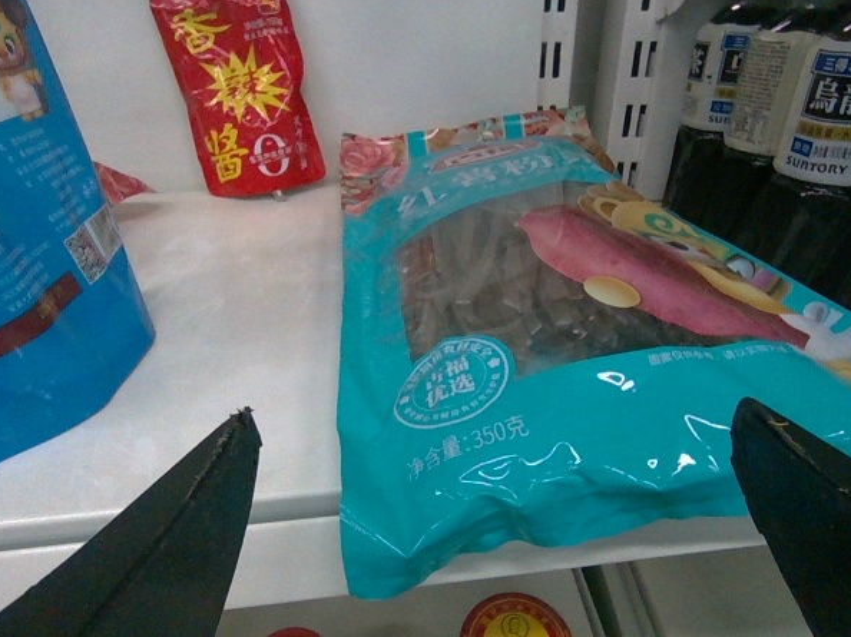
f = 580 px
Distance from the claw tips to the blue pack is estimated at 19.2 cm.
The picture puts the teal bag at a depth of 19.1 cm.
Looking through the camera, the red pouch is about 41.2 cm away.
